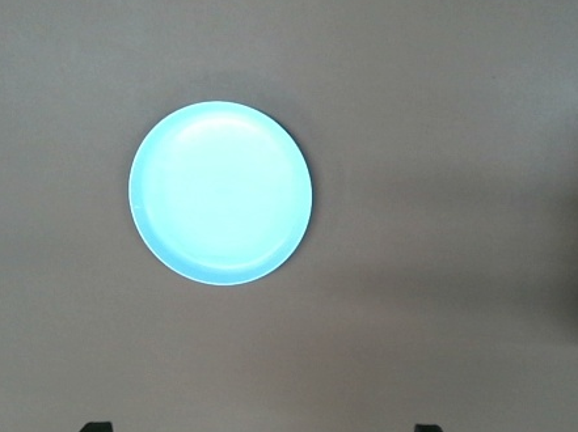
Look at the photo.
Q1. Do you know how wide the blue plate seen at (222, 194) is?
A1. 0.185 meters

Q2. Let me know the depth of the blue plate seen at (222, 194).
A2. 0.520 meters

